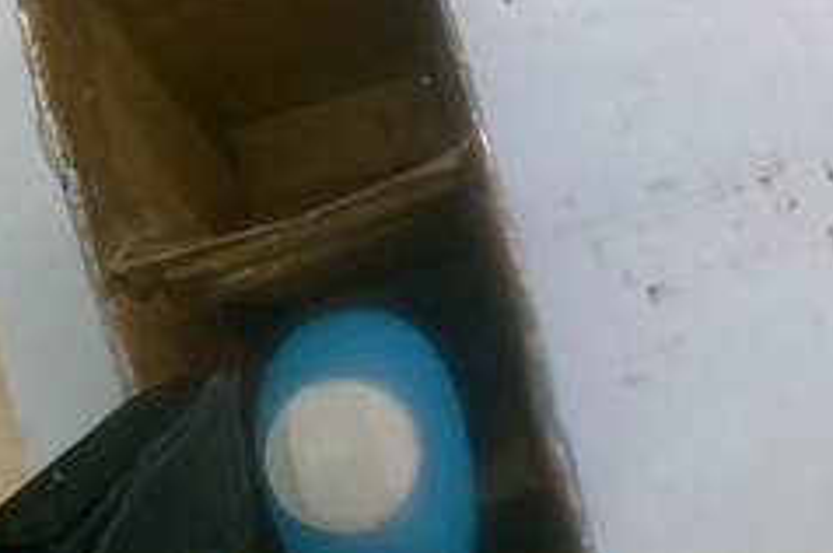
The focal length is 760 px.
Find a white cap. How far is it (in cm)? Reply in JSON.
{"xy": [341, 456], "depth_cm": 15.9}
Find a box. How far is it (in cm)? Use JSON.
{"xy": [267, 145], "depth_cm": 35.4}
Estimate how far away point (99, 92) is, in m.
0.218
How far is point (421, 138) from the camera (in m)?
0.354
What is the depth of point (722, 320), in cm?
35.9
